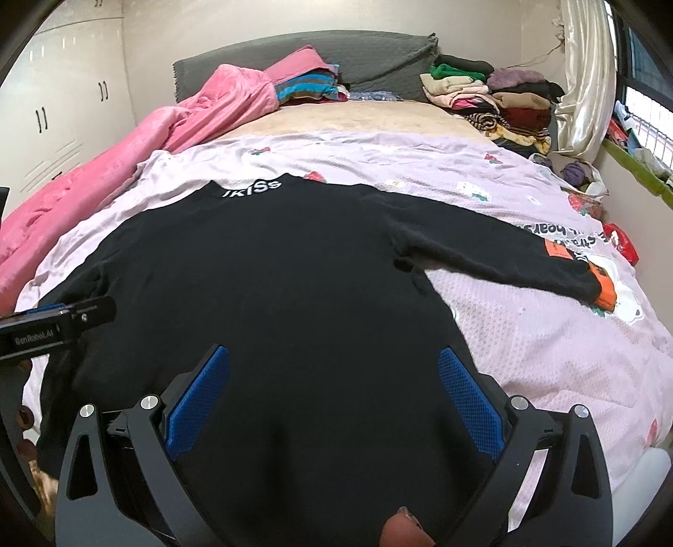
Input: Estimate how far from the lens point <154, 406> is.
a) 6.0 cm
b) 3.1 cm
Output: a) 6.0 cm
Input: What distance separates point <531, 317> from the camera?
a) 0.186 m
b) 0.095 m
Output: a) 0.186 m
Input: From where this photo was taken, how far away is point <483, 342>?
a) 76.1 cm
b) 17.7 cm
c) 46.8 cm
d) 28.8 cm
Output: b) 17.7 cm
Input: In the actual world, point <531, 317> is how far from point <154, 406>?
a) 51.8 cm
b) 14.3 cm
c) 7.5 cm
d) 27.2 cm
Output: d) 27.2 cm
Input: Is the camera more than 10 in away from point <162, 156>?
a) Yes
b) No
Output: a) Yes
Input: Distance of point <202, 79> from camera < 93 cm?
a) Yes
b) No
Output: b) No
